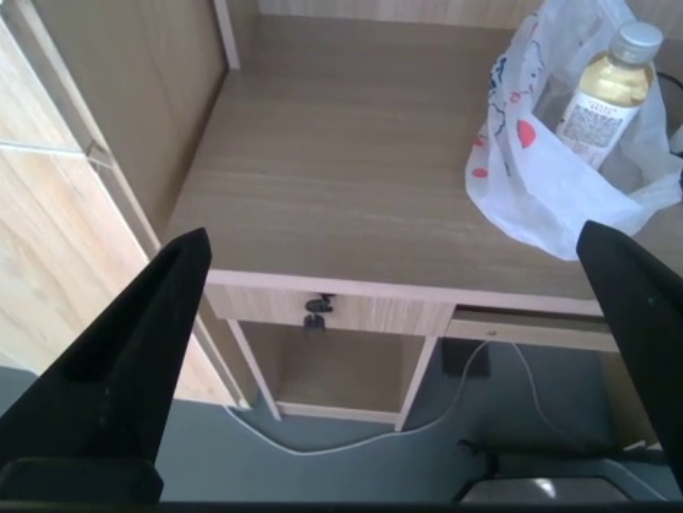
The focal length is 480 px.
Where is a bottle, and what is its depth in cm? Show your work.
Position in the image: (615, 80)
Opposite edges: (584, 71), (638, 106)
Size in pixels = √((638 - 584)² + (106 - 71)²) = 64 px
Actual size ≈ 5.7 cm
Distance from the camera = focal length × actual size / size in pixels = 480 × 5.7 / 64 = 42.8 cm
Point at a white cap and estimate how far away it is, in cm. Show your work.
Position in the image: (634, 44)
Opposite edges: (617, 33), (656, 53)
Size in pixels = √((656 - 617)² + (53 - 33)²) = 44 px
Actual size ≈ 3.6 cm
Distance from the camera = focal length × actual size / size in pixels = 480 × 3.6 / 44 = 39.3 cm
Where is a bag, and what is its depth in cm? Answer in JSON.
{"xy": [539, 192], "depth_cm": 45.0}
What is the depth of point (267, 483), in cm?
100.4
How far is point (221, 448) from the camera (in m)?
1.040
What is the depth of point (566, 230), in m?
0.440
